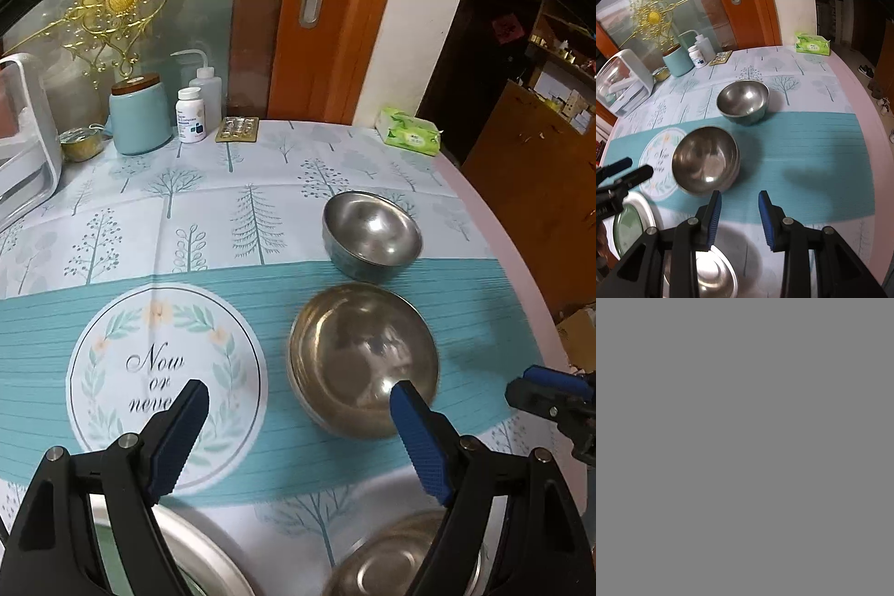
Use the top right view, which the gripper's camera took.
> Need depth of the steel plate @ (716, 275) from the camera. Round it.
around 0.17 m
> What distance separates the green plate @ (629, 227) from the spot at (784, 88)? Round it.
around 0.56 m
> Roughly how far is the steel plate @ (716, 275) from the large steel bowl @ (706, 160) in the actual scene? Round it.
around 0.22 m
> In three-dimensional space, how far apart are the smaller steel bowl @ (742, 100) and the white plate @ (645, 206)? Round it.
around 0.33 m
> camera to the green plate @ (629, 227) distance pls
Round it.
around 0.23 m
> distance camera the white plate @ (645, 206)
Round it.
around 0.25 m
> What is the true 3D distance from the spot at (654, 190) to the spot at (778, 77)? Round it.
around 0.44 m
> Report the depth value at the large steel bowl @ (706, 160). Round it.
around 0.25 m
